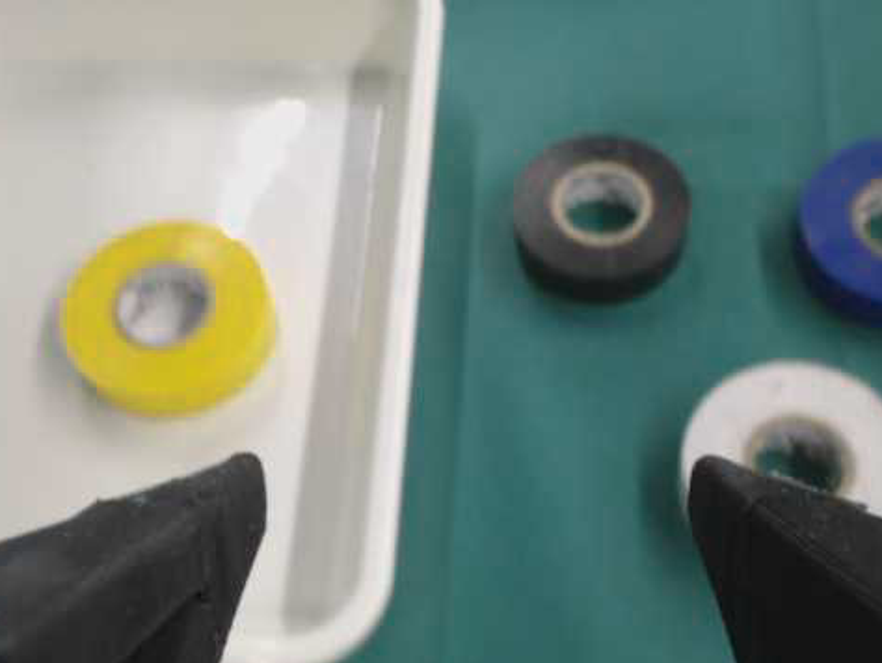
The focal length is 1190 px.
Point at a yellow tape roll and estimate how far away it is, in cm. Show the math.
Pixel: (168, 315)
Endpoints: (75, 366), (262, 273)
Apparent size = √((262 − 75)² + (366 − 273)²) = 209 px
True size ≈ 7.3 cm
Distance from the camera = focal length × true size / apparent size = 1190 × 7.3 / 209 = 41.6 cm
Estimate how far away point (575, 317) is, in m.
0.444
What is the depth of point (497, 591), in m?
0.397
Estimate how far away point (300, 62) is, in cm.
50.2
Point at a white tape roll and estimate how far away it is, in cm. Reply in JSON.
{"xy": [801, 419], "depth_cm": 40.1}
